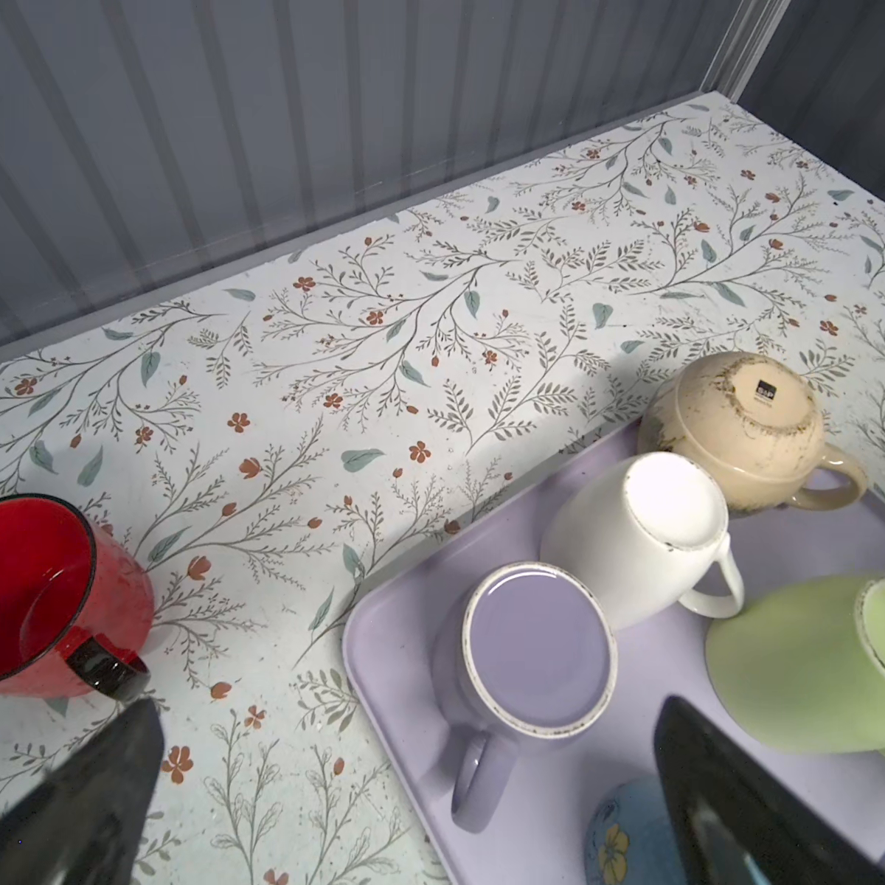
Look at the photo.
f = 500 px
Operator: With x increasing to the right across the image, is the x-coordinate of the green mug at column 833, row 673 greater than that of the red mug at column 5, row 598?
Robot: Yes
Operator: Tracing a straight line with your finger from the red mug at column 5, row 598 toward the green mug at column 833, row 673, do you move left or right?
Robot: Right
